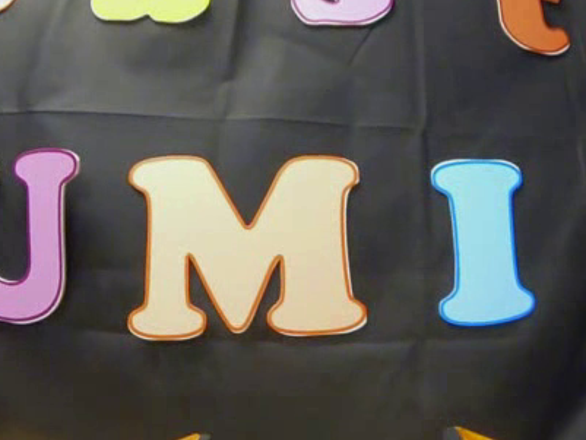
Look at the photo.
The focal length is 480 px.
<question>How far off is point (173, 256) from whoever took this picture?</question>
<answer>0.681 meters.</answer>
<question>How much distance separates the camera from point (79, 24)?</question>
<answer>0.735 meters.</answer>
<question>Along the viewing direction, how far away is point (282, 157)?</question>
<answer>0.724 meters.</answer>
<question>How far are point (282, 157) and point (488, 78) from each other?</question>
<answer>0.427 meters.</answer>
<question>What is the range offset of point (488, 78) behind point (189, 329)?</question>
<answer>0.111 meters.</answer>
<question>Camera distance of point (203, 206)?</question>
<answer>0.696 meters.</answer>
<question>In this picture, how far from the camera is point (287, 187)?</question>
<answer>0.715 meters.</answer>
